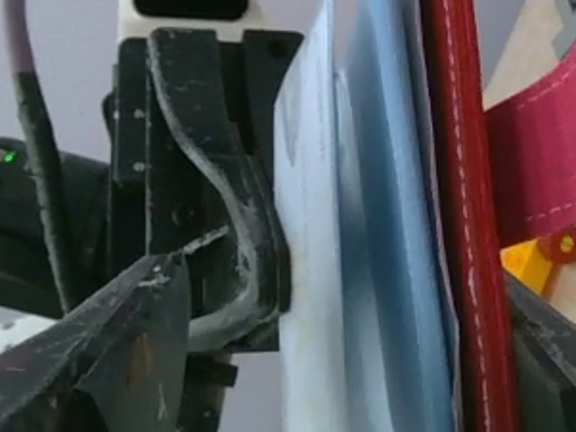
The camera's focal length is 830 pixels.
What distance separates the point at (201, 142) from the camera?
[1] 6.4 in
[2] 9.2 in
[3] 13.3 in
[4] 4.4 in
2
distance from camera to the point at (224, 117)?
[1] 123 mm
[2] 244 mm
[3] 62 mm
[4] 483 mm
2
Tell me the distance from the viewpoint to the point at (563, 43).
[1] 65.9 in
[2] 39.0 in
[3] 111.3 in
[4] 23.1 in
4
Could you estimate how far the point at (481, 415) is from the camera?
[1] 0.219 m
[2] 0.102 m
2
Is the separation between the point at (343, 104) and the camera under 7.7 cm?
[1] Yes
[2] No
2
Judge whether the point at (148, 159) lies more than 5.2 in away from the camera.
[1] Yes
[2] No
1
